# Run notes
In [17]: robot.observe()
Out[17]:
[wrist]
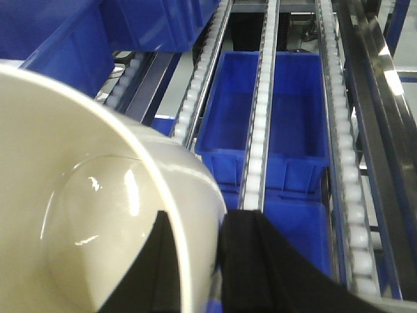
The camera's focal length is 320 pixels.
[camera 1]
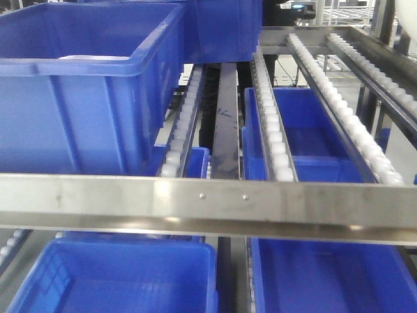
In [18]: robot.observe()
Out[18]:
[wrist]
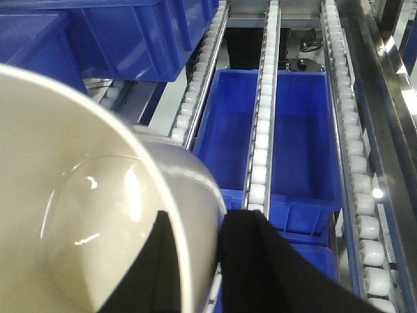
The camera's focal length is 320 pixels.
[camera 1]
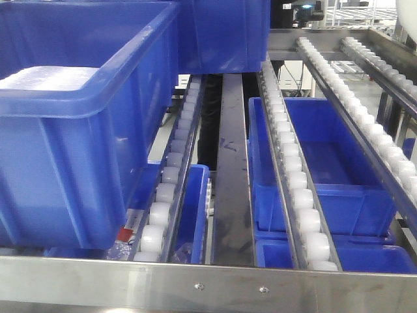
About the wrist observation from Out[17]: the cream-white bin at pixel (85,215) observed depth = 17.2 cm
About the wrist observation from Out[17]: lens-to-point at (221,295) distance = 8.3 cm
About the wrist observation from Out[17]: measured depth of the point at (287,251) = 8.7 cm
